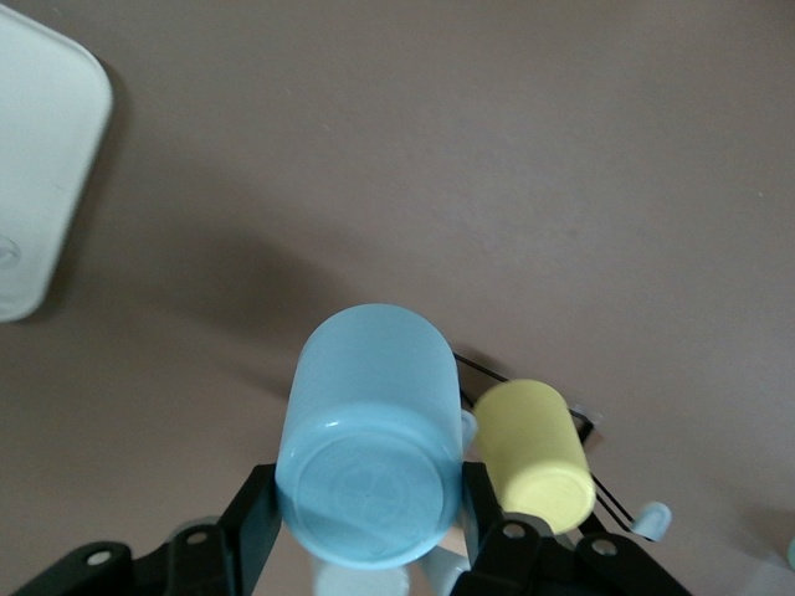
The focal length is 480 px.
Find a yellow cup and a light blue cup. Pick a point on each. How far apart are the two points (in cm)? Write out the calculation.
Yellow cup: at (526, 440), depth ~ 32.0 cm
Light blue cup: at (368, 468), depth ~ 14.2 cm
Gap in the image plane ~ 10.2 cm
Depth gap = 32.0 - 14.2 = 17.8 cm
Straight-line distance = sqrt(gap in the image plane**2 + depth gap**2) = sqrt(10.2**2 + 17.8**2) = 20.5 cm
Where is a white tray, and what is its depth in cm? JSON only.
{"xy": [56, 96], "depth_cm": 34.9}
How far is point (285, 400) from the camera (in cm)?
42.6
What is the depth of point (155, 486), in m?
0.43
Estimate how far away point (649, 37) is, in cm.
38.8
